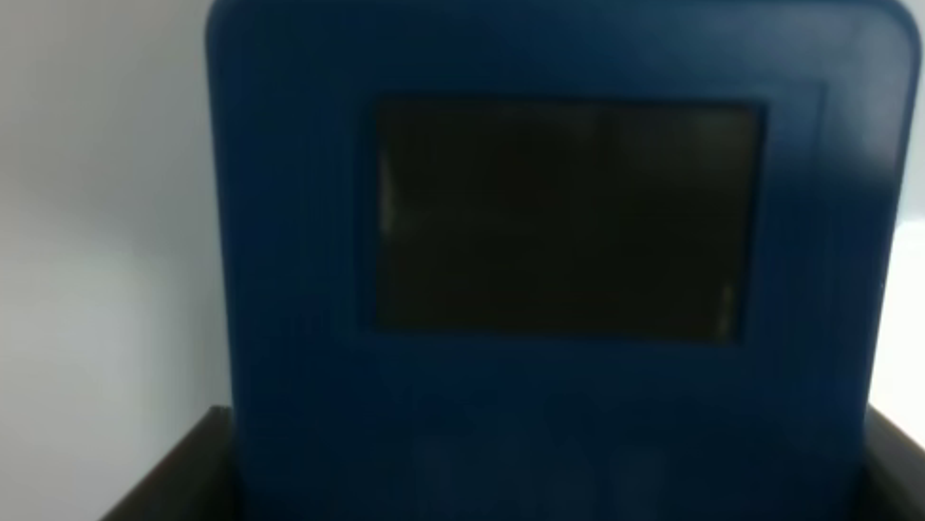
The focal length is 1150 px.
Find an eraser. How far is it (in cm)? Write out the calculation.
Pixel: (555, 341)
Edge pixels: (226, 298), (882, 298)
Size in the image = 882 - 226 = 656 px
Real size ≈ 5.8 cm
Distance from the camera = focal length · real size / size in the image = 1150 · 5.8 / 656 = 10.2 cm
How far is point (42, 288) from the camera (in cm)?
15.2
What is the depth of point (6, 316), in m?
0.154
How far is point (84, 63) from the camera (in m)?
0.145
